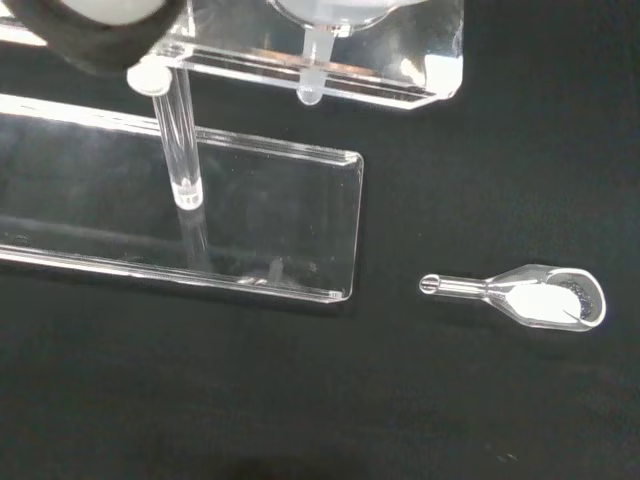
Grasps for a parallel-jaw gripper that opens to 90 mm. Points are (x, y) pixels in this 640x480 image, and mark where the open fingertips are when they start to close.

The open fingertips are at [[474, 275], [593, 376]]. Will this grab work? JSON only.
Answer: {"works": false, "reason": "slips"}

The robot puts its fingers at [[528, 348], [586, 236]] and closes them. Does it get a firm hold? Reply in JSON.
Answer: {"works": false, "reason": "slips"}

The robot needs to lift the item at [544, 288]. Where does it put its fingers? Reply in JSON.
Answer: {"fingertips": [[537, 330], [545, 254]]}

